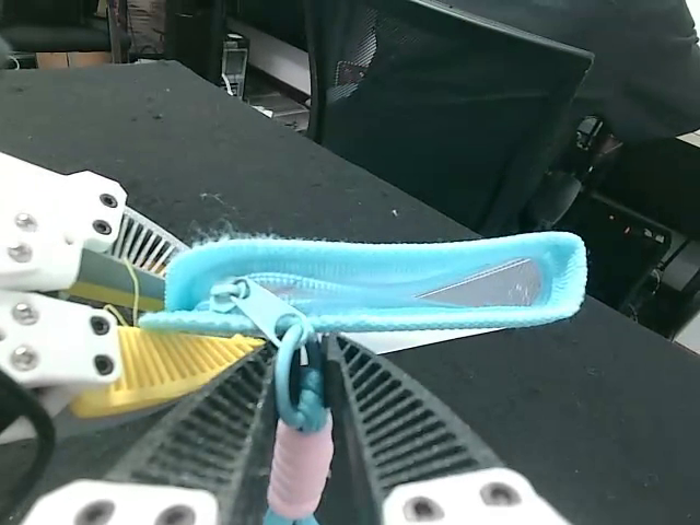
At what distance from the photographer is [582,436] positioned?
316mm

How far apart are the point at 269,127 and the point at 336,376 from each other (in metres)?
0.499

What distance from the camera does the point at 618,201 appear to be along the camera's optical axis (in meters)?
1.373

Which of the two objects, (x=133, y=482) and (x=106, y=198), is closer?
(x=133, y=482)

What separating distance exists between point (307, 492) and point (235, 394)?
0.055m

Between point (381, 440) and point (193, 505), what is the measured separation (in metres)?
0.035

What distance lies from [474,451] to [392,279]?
0.067 m

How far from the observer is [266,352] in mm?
123

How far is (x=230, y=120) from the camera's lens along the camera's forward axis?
56.9 cm

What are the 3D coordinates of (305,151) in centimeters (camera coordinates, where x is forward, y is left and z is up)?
(53.9, 5.8, 12.2)

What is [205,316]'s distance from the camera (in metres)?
0.147

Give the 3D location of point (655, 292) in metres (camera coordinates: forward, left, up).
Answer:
(1.463, -0.878, -0.088)

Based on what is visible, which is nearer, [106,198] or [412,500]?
[412,500]

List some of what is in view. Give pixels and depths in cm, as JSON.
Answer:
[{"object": "dark office chair", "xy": [438, 98], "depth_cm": 71.1}, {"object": "pink bead", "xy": [299, 465], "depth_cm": 13.3}]

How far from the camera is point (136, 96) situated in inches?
22.72

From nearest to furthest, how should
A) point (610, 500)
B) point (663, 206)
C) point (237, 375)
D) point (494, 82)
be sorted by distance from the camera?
point (237, 375)
point (610, 500)
point (494, 82)
point (663, 206)

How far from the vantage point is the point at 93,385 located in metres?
0.130

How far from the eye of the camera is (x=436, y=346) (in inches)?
13.70
